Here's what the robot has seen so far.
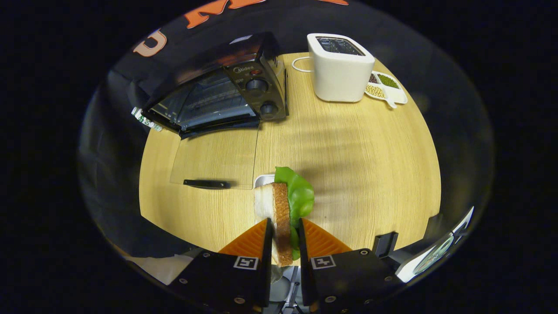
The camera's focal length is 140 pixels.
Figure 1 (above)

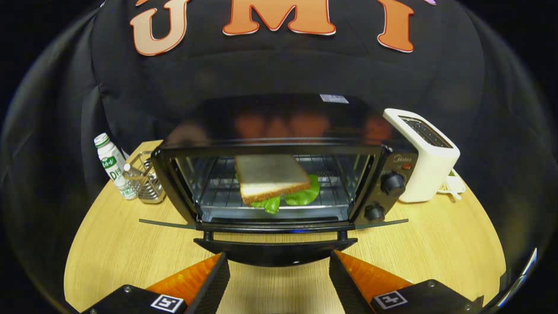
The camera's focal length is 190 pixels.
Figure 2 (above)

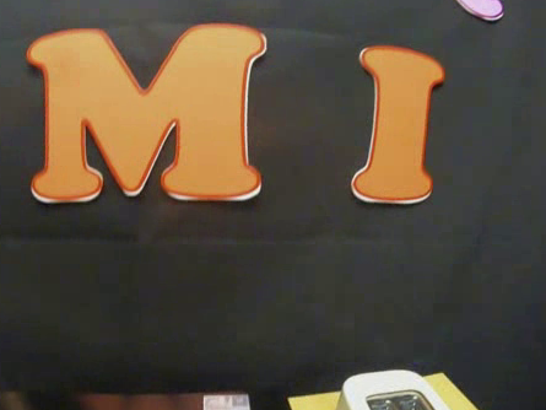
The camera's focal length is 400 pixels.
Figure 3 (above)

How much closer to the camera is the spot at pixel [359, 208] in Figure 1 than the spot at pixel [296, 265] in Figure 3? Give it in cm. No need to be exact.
38 cm
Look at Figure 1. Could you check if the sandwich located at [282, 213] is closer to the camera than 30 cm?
yes
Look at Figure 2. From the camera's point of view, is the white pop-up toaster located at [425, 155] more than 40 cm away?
no
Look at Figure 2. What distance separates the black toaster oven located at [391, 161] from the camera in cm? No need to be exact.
20 cm
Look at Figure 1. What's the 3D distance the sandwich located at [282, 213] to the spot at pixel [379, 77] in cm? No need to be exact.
47 cm
